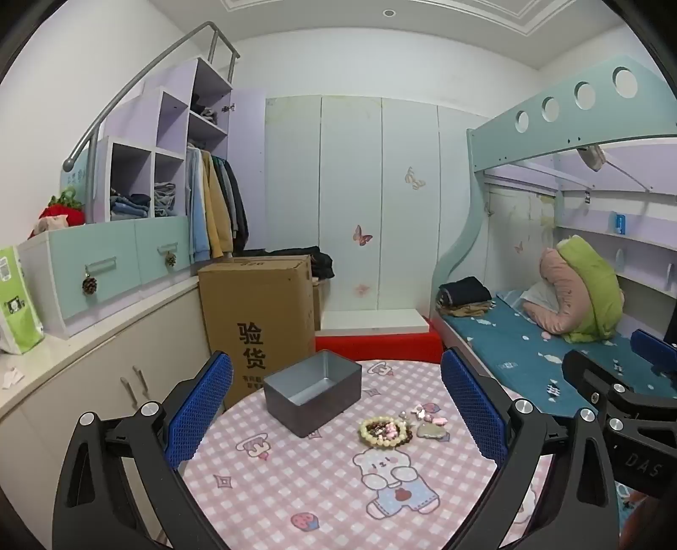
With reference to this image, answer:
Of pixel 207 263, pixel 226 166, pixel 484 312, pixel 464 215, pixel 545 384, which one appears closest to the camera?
pixel 545 384

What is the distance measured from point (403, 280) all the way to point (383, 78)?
1.446 metres

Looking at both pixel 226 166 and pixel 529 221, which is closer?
pixel 226 166

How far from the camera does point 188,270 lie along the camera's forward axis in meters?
1.091

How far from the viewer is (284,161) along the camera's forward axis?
5.057 feet

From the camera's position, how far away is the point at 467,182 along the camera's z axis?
1.544 meters

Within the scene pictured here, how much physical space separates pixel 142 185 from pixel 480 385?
115.2 cm

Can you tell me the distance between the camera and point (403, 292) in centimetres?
173.7

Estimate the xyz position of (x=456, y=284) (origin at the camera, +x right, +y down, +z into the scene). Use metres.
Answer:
(0.777, 0.020, 1.533)

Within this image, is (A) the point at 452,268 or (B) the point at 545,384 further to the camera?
(A) the point at 452,268

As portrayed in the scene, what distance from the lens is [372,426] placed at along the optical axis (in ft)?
1.153

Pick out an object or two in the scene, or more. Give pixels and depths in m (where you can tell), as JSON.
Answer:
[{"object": "bracelet", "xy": [383, 432]}, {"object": "desk", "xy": [295, 487], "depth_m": 0.249}, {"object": "box", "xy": [312, 394]}]

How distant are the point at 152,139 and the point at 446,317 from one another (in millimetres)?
1793

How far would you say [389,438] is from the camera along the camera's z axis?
0.325m

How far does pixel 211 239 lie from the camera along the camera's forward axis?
1114mm

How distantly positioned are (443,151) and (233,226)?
1.425 m

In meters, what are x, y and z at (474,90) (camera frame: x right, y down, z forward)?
(1.070, -1.459, 1.376)

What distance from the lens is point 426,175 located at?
60.89 inches
